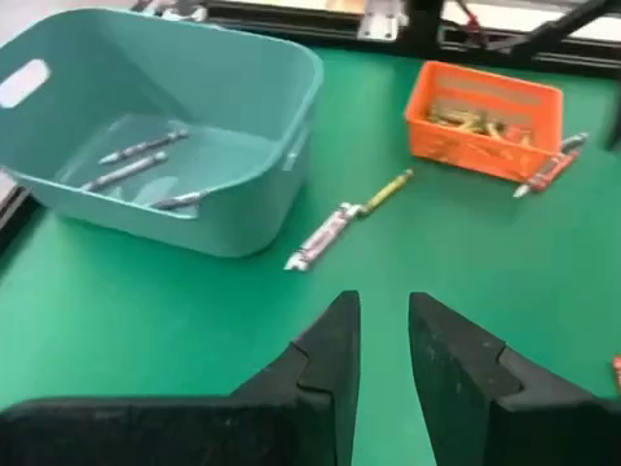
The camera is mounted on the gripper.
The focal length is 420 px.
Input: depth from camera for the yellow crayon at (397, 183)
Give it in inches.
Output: About 17.1 inches from the camera.
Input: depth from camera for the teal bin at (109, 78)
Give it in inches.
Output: About 17.4 inches from the camera.
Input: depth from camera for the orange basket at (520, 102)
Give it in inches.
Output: About 18.7 inches from the camera.
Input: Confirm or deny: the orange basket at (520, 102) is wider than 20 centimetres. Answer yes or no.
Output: no
